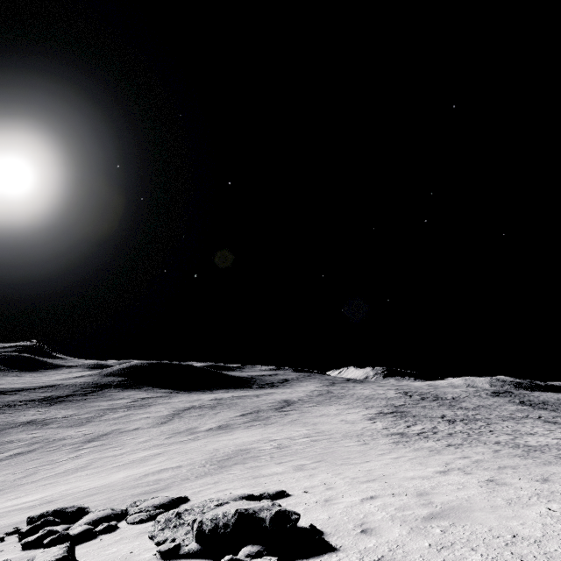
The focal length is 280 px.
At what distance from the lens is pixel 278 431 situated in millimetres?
29250

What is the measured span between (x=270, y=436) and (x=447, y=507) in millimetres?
24693

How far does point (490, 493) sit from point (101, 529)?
9220mm

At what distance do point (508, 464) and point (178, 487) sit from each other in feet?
41.1

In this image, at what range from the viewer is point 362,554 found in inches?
148

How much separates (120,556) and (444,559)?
5475mm

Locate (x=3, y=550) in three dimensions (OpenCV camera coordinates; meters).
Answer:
(-7.04, 6.84, 7.12)

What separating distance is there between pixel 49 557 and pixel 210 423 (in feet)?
121

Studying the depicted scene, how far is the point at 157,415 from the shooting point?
47.8 meters

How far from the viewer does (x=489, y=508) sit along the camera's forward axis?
16.2 ft

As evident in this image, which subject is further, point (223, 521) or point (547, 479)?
point (547, 479)

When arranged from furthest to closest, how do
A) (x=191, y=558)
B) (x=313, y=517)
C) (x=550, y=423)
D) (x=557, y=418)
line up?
(x=557, y=418) → (x=550, y=423) → (x=313, y=517) → (x=191, y=558)

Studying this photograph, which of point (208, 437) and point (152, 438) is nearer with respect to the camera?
point (208, 437)

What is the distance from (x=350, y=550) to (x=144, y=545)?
4234 millimetres

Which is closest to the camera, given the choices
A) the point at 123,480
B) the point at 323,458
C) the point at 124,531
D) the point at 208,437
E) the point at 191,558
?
the point at 191,558

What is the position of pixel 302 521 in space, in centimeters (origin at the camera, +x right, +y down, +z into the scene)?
(45, 480, 559)

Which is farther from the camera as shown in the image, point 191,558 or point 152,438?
point 152,438

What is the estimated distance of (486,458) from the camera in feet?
35.6

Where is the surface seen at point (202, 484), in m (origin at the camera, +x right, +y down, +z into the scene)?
(-3.28, 8.61, 11.84)

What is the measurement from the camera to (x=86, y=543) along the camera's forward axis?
21.0 feet

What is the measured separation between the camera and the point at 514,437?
18.7 m

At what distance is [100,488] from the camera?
49.9 feet

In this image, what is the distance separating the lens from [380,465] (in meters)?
11.0
